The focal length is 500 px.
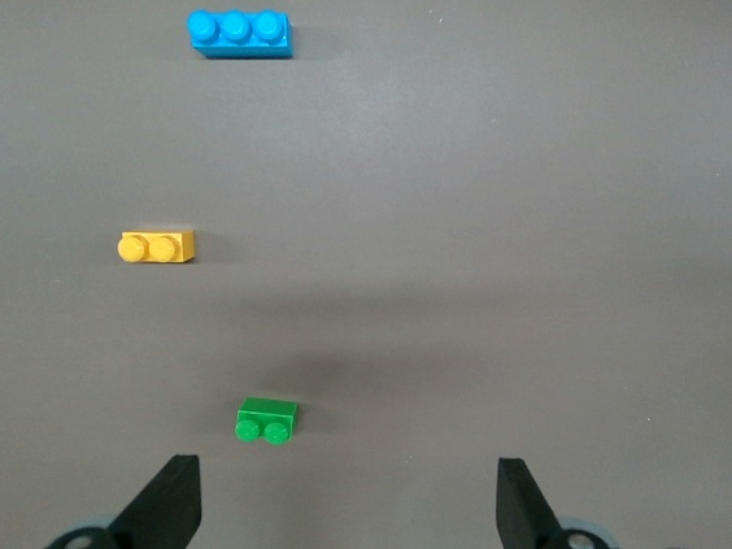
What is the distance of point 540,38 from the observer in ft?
1.744

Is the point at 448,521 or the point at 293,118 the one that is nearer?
the point at 293,118

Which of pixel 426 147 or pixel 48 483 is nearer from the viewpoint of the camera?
pixel 426 147

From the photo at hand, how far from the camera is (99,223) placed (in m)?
0.567

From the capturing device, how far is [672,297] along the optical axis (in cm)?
58.4

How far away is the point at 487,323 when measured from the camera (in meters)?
0.589

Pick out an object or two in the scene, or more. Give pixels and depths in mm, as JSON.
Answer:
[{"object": "blue three-stud brick", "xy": [238, 33], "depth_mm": 484}, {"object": "yellow block", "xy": [160, 248], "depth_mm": 523}, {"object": "green two-stud brick", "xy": [265, 418], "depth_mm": 564}]

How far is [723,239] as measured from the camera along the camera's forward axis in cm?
57.1

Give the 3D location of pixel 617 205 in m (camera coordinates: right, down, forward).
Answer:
(0.287, -0.079, 0.564)

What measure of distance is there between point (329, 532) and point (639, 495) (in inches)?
15.88

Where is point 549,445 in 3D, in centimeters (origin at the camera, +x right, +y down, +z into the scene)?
(23.0, 21.5, 61.8)

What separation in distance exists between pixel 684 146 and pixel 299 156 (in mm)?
433

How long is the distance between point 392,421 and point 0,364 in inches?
18.29

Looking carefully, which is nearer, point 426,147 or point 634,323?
point 426,147

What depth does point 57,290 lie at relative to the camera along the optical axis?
58.0cm

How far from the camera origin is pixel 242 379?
0.601 meters

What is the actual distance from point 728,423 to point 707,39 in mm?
460

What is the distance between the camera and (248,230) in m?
0.569
